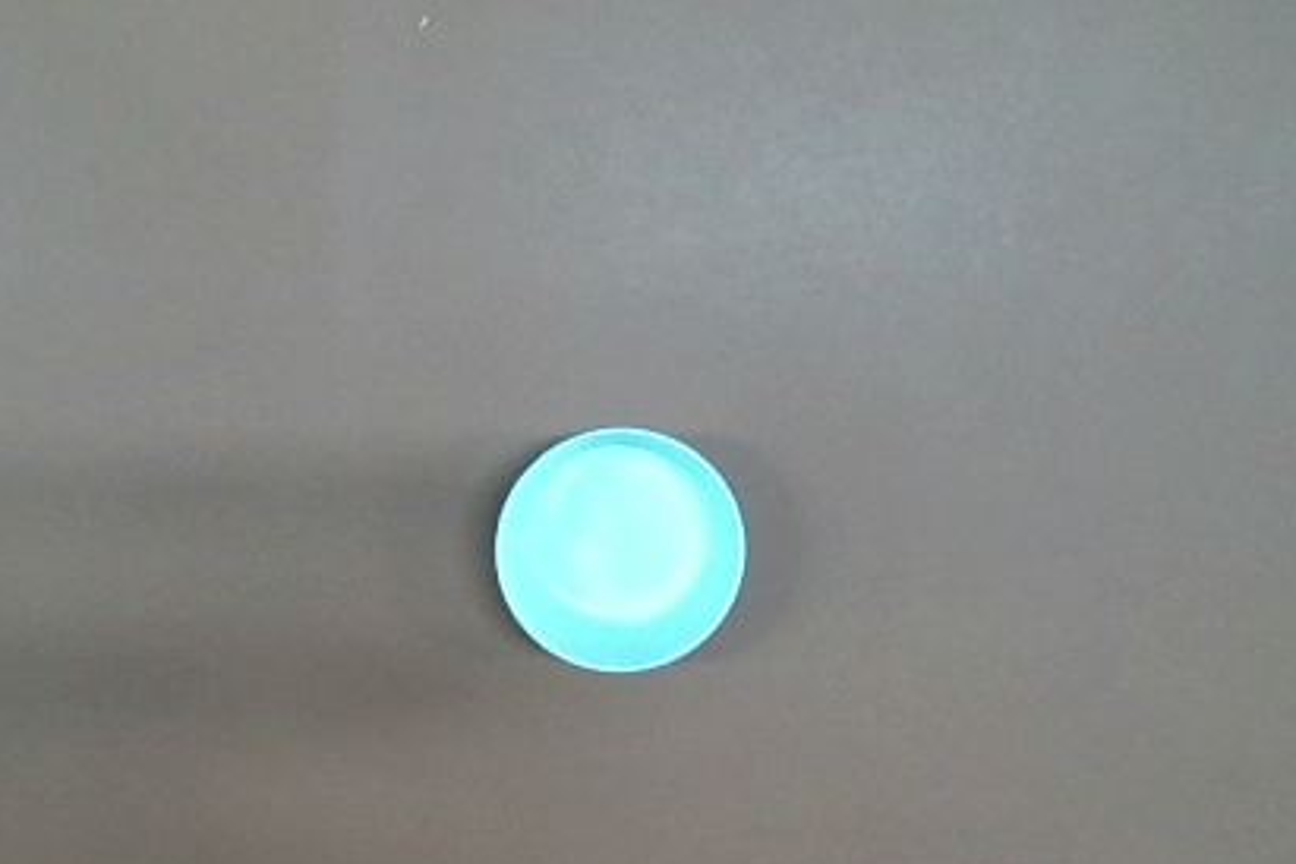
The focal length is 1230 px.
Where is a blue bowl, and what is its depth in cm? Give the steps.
Pixel: (616, 547)
Endpoints: (493, 551), (748, 551)
Span in pixels = 748 - 493 = 255 px
Real span ≈ 12.6 cm
Depth = focal length · real span / span in pixels = 1230 · 12.6 / 255 = 60.8 cm
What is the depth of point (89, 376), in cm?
62.3
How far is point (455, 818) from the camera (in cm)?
66.3
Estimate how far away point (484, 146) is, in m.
0.594
